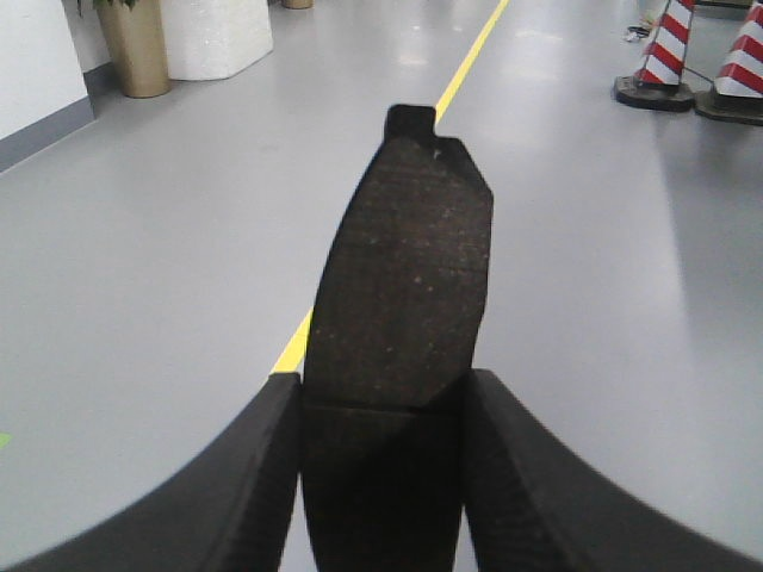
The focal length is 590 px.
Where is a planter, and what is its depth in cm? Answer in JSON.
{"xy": [134, 35], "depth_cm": 277.4}
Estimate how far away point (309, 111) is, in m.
2.90
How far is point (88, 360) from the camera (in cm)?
150.8
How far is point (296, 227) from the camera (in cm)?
203.1
